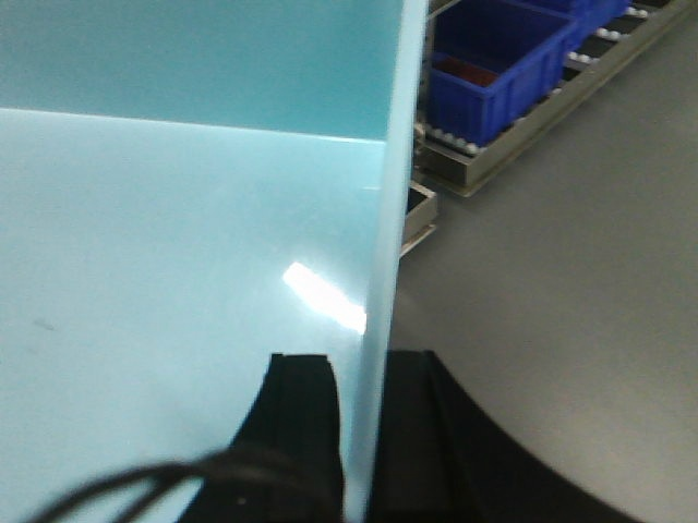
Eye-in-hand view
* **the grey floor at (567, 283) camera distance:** 105 cm
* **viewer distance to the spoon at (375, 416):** spoon not visible
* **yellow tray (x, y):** not in view
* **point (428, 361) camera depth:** 11 cm
